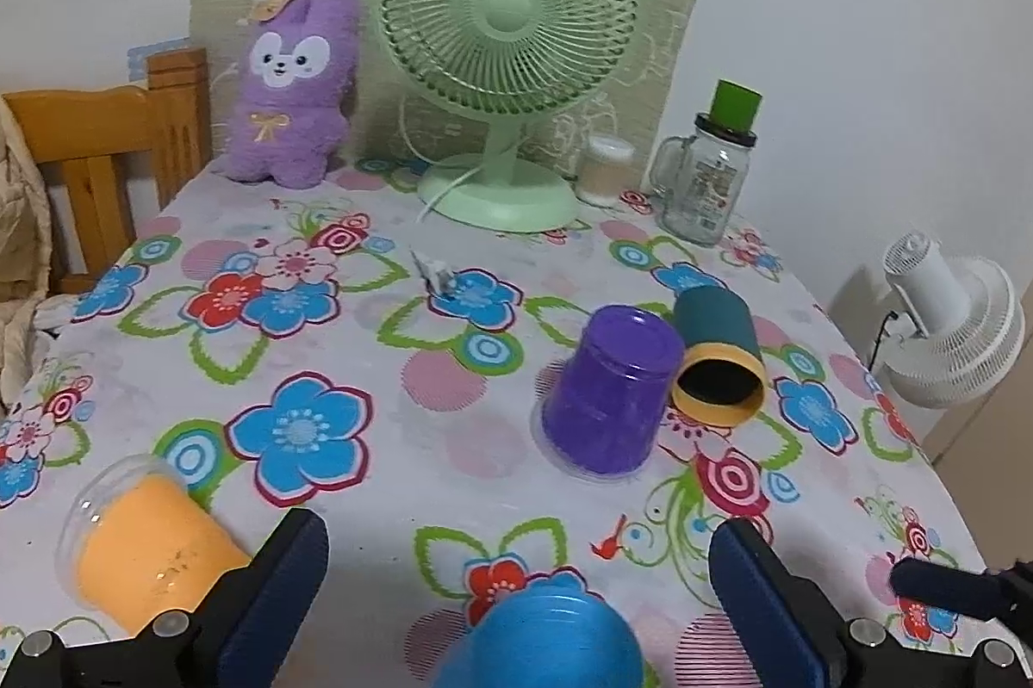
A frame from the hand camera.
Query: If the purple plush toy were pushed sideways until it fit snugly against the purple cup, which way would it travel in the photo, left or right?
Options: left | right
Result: right
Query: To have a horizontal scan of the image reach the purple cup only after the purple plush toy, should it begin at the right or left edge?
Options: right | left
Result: left
